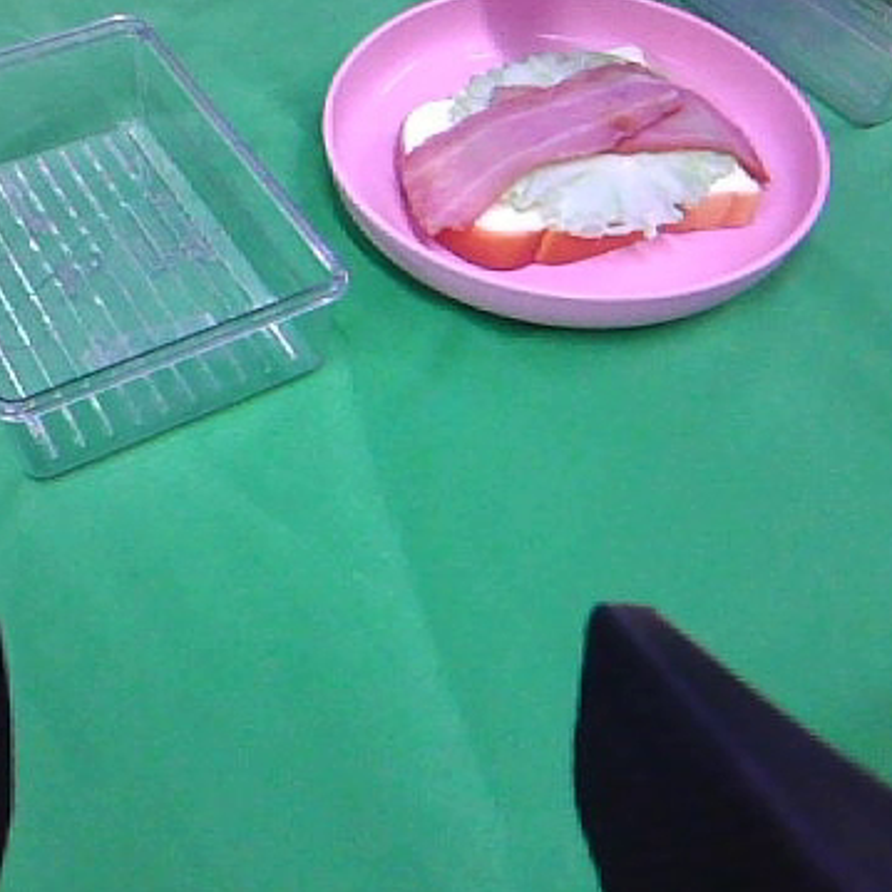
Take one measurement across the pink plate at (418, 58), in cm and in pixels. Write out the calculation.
Real size ≈ 20.8 cm
Edges: (324, 135), (827, 177)
Apparent size = √((827 - 324)² + (177 - 135)²) = 505 px
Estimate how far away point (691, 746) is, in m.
0.093
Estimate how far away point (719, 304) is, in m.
0.480
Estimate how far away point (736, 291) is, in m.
0.479
